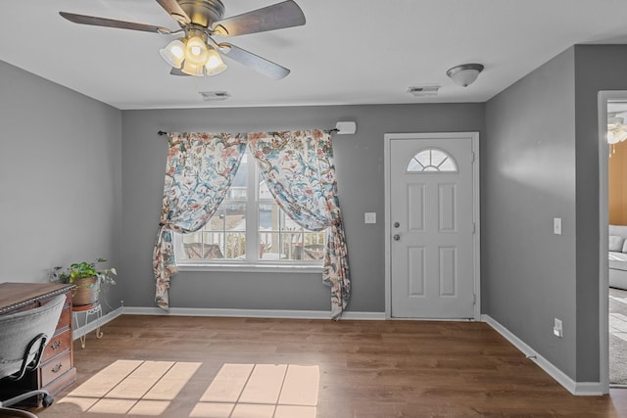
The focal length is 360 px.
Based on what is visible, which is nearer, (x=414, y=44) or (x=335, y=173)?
(x=414, y=44)

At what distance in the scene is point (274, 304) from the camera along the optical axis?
4152 mm

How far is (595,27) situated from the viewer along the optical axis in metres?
2.29

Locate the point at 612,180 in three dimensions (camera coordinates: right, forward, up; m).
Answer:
(5.08, 6.11, 0.48)

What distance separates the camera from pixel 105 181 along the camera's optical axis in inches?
158

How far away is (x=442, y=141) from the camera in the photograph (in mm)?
3998

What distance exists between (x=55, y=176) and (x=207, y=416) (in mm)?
2558

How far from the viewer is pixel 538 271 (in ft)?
9.87

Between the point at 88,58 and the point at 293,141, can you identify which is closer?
the point at 88,58

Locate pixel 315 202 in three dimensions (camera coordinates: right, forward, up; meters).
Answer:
(0.03, 4.07, 0.08)

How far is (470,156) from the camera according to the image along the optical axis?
13.1 feet

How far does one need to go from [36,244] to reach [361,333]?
3.08 metres

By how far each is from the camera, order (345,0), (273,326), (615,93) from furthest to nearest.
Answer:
(273,326)
(615,93)
(345,0)

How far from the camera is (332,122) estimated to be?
161 inches

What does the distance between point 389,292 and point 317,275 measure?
2.70 feet

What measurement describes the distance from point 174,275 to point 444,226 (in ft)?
10.3

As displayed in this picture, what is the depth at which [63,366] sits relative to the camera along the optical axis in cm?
261

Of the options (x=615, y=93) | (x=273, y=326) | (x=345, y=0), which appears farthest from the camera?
(x=273, y=326)

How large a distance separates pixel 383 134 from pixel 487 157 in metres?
1.15

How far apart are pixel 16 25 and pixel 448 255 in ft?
13.6

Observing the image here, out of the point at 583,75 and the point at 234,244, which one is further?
the point at 234,244

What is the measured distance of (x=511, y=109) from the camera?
3.40 meters

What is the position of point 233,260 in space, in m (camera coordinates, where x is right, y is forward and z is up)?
(-0.95, 4.29, -0.62)
